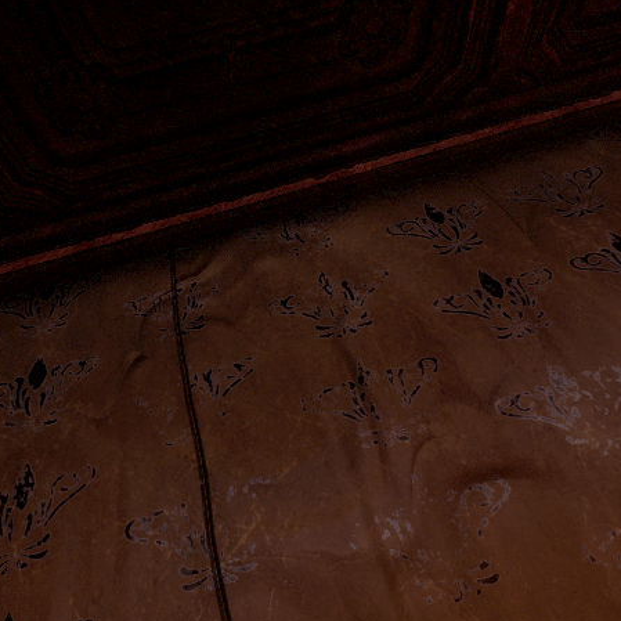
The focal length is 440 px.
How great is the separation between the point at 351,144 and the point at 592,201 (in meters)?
0.83

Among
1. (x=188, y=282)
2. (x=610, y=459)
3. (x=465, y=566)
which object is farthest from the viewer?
(x=188, y=282)

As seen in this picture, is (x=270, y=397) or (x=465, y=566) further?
(x=270, y=397)

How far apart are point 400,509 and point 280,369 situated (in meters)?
0.46

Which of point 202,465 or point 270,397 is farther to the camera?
point 270,397

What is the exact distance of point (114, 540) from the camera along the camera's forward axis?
1.02m

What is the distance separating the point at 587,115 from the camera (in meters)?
1.69

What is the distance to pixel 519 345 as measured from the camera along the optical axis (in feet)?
4.12

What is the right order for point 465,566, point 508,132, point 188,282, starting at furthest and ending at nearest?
point 508,132 → point 188,282 → point 465,566

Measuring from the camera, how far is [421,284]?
139 centimetres

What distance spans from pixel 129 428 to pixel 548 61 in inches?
75.4

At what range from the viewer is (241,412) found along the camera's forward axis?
118cm

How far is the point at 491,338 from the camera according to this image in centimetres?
127

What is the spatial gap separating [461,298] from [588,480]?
547 mm

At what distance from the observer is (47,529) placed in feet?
3.41

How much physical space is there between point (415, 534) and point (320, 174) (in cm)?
115

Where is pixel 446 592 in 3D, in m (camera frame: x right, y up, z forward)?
(0.28, -0.58, 0.94)

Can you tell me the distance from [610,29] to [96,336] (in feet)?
6.87

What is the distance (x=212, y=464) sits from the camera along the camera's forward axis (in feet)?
3.64

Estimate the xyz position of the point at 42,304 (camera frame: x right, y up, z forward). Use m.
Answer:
(-0.91, 0.02, 1.43)

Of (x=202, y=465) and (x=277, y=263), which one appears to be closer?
(x=202, y=465)

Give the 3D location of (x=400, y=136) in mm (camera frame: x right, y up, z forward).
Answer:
(328, 649, 1667)

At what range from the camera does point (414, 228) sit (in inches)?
60.0
